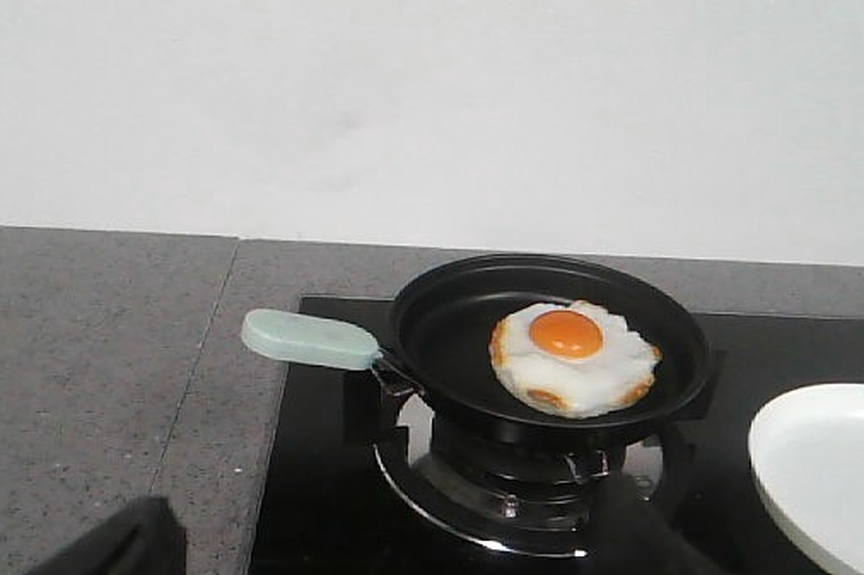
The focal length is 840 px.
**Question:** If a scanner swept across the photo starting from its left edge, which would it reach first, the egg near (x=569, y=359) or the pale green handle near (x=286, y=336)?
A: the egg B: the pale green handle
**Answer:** B

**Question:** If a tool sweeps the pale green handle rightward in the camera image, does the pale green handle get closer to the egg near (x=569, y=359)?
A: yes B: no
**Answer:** A

